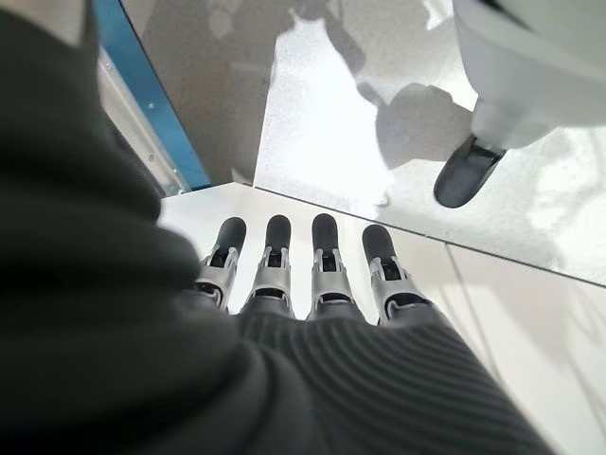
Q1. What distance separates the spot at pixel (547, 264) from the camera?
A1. The depth is 461 mm.

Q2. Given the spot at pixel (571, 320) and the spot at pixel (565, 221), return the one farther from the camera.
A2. The spot at pixel (565, 221) is further.

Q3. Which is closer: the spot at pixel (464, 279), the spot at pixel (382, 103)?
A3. Going with the spot at pixel (464, 279).

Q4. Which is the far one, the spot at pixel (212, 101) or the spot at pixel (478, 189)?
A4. The spot at pixel (212, 101), by depth.

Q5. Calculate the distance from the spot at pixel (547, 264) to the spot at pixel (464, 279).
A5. Roughly 254 mm.

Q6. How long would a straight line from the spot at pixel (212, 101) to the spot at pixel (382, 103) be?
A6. It's about 350 mm.

